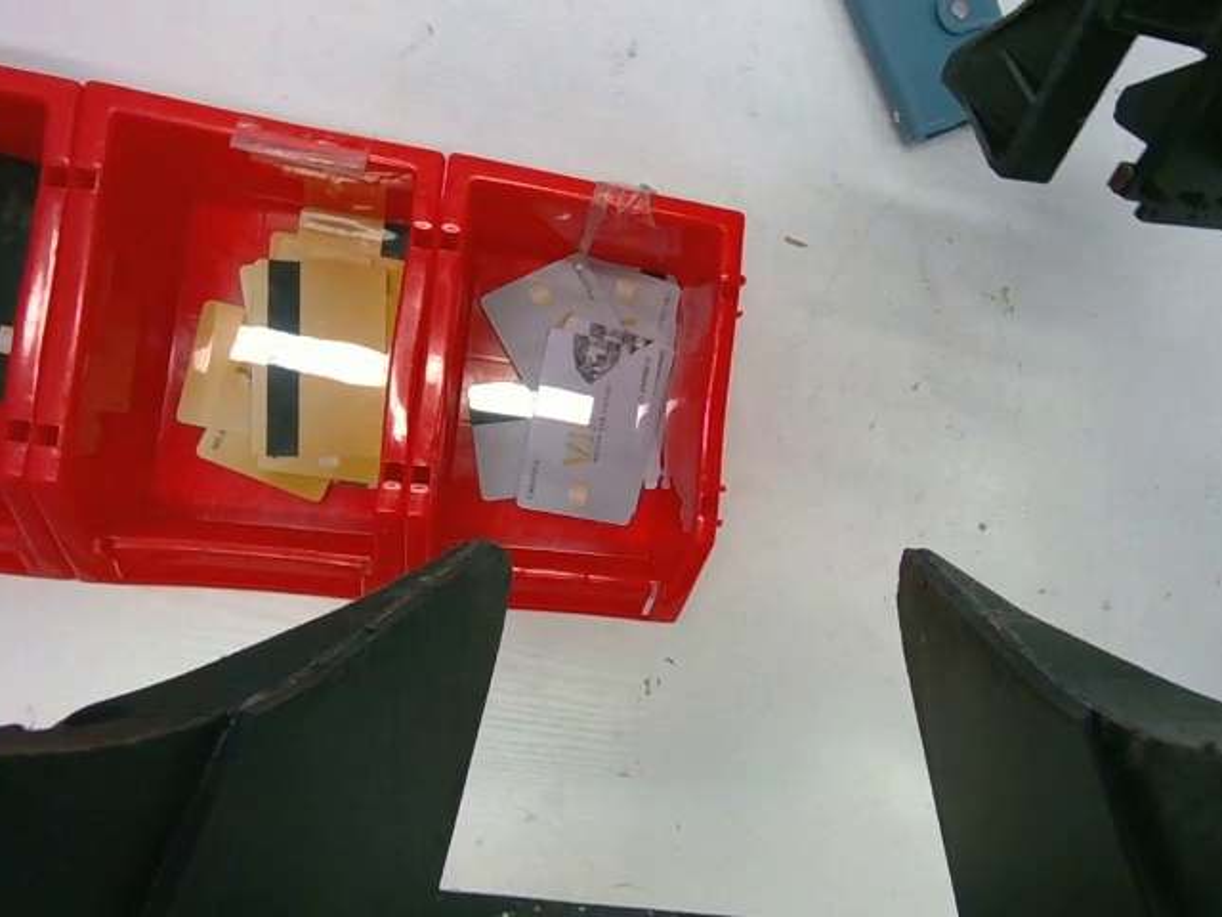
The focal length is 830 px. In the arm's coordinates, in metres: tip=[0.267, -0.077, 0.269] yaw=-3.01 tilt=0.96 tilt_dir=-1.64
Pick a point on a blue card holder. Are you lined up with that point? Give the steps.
Blue card holder: at (925, 106)
Spot straight below the gripper: (572, 529)
Gap right in the image ≈ 0.177 m
Gap up in the image ≈ 0.222 m
Image right, in the arm's axes = (cos(yaw), sin(yaw)) = (cos(-3.01), sin(-3.01)) = (-0.991, -0.131)
Image up, in the arm's axes = (-sin(yaw), cos(yaw)) = (0.131, -0.991)
Move = gap right * image right + gap up * image up = 0.177 * (-0.991, -0.131) + 0.222 * (0.131, -0.991) = (-0.146, -0.243) m
New position = tip + move = (0.267, -0.077) + (-0.146, -0.243) = (0.121, -0.320) m
Distance to move = sqrt((-0.146)^2 + (-0.243)^2) = 0.283 m
Lined up (within 0.02 m)? 0.283 >= 0.02, so no
